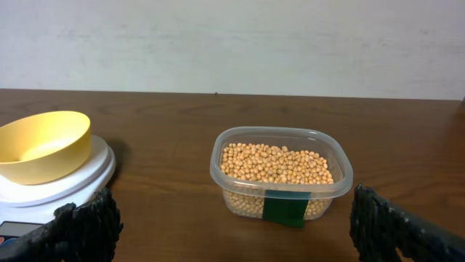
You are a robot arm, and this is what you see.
The bowl at (46, 144), left or right of the fingertips, and how much? Reply in plain English.
26.6 centimetres left.

Does the scale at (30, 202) appear on the left or right relative to the tool tip? Reply in plain English.
Easy: left.

Checking: how far is the scale from my camera right now? Reply in plain English.
It's about 27.3 centimetres away.

